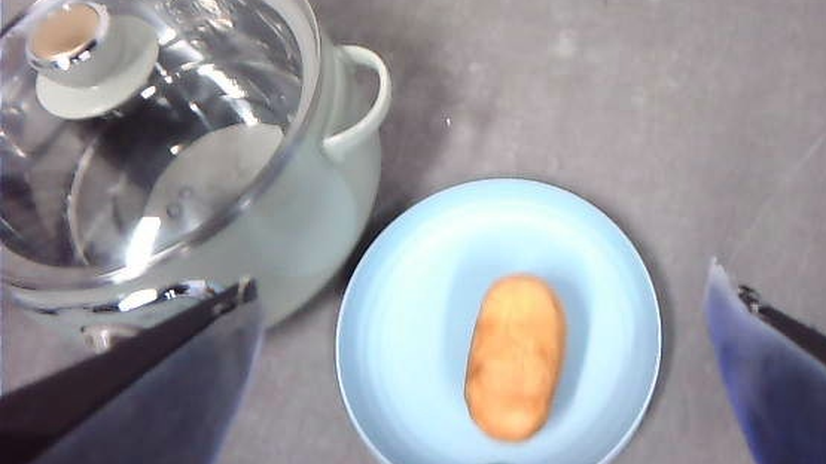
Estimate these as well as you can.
**Question:** Give an estimate of the overall length of the potato. [m] Return JSON.
**Answer:** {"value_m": 0.091}

**Question:** What's the camera's distance to the plate (m)? Return JSON.
**Answer:** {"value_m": 0.441}

**Question:** What does the potato measure across (m)? Return JSON.
**Answer:** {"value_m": 0.051}

